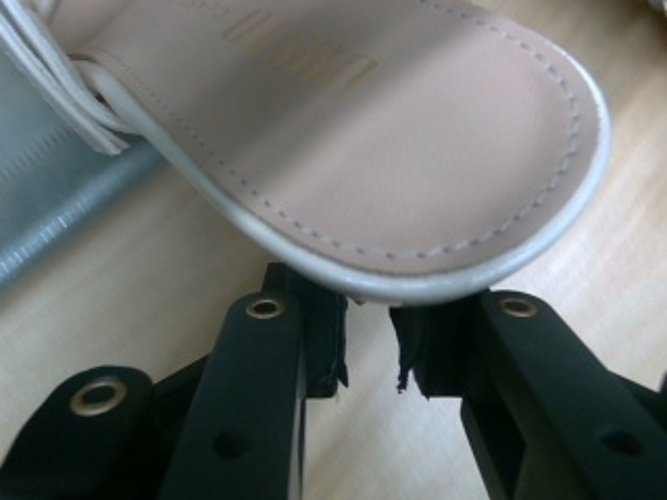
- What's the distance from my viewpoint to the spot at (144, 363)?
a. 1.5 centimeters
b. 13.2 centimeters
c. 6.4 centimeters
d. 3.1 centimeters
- b
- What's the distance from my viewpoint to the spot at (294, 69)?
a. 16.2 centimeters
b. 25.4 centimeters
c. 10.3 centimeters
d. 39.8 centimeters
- c
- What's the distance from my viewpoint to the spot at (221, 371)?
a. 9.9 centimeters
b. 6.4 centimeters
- b
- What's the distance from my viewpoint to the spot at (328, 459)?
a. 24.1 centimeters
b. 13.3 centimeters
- b
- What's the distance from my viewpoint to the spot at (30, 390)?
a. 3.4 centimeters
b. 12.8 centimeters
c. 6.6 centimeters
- b
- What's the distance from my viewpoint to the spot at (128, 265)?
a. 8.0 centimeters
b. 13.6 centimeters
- b
